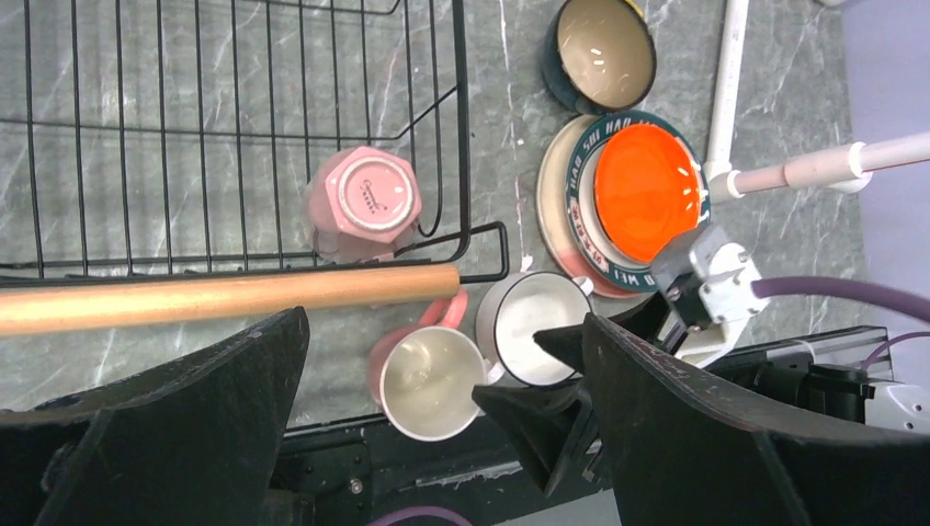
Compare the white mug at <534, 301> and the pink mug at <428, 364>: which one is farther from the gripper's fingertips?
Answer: white mug
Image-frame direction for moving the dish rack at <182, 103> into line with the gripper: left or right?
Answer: right
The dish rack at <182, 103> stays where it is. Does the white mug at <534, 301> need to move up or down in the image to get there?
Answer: up
